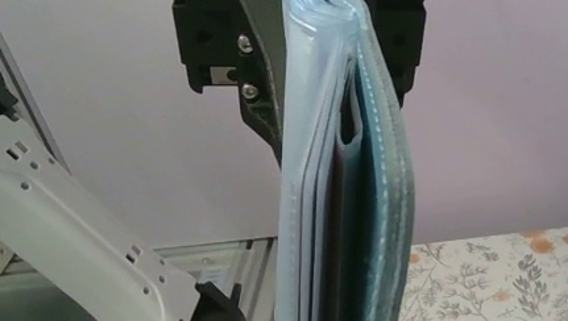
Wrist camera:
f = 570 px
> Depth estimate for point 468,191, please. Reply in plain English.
28 in, roughly.
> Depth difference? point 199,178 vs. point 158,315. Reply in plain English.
I'd say 14 in.
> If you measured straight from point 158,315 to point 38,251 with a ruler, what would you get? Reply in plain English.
It comes to 4 in.
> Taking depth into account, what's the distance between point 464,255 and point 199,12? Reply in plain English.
Around 21 in.
